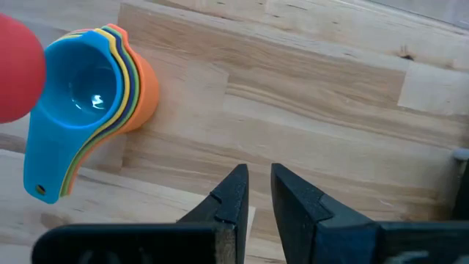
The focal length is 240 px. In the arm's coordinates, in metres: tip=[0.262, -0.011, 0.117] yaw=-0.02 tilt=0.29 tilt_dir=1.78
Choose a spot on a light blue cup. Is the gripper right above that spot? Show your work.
Light blue cup: at (77, 92)
Going straight down, the gripper lands at: (258, 140)
Offset right in the image: about -0.155 m
Offset up in the image: about 0.047 m
Image right, in the arm's axes = (cos(yaw), sin(yaw)) = (cos(-0.02), sin(-0.02)) = (1.000, -0.020)
Image up, in the arm's axes = (-sin(yaw), cos(yaw)) = (0.020, 1.000)
Move = offset right * image right + offset up * image up = -0.155 * (1.000, -0.020) + 0.047 * (0.020, 1.000) = (-0.154, 0.050) m
Goal = tip + move = (0.262, -0.011) + (-0.154, 0.050) = (0.108, 0.039) m
Length of the move = sqrt((-0.154)^2 + 0.050^2) = 0.162 m
Lined up (within 0.02 m)? 0.162 >= 0.02, so no
